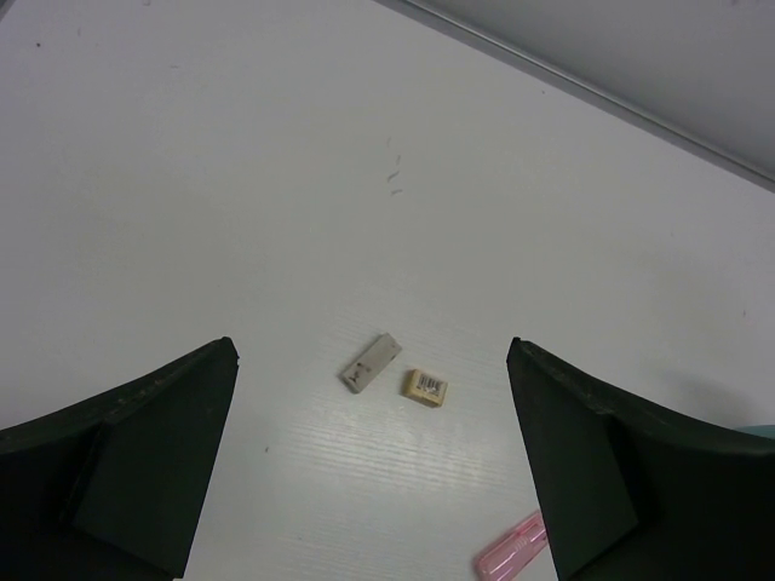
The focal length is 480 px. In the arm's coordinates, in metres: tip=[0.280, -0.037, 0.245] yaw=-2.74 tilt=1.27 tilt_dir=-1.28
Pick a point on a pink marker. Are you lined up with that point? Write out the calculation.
Pink marker: at (515, 550)
Where the gripper would land if lowered vertically: (270, 427)
Error right in the image ≈ 0.205 m
Error up in the image ≈ -0.093 m
Image right, in the arm's axes = (cos(yaw), sin(yaw)) = (cos(-2.74), sin(-2.74)) = (-0.920, -0.391)
Image up, in the arm's axes = (-sin(yaw), cos(yaw)) = (0.391, -0.920)
Move = error right × image right + error up × image up = 0.205 × (-0.920, -0.391) + (-0.093) × (0.391, -0.920) = (-0.225, 0.005) m
Goal = tip + move = (0.280, -0.037) + (-0.225, 0.005) = (0.055, -0.032) m
Length of the move = √((-0.225)² + 0.005²) = 0.225 m
Lined up (within 0.02 m)? 0.225 ≥ 0.02, so no
